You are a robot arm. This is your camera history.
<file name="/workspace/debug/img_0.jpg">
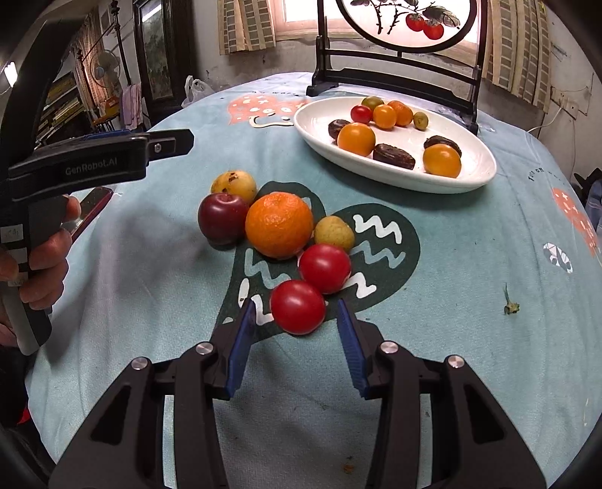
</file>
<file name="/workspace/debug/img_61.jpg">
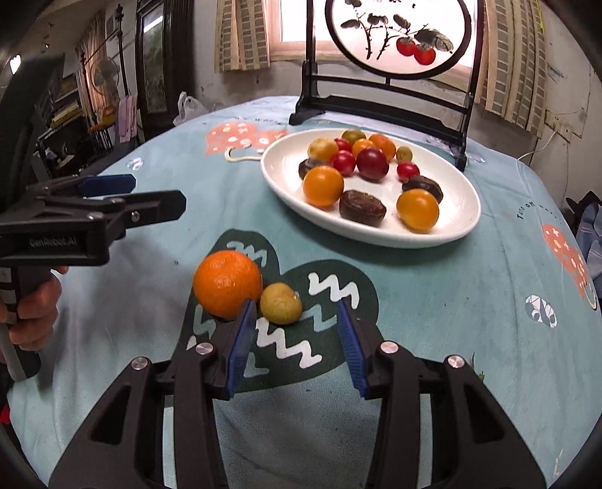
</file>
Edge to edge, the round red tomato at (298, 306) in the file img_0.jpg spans 0.029 m.
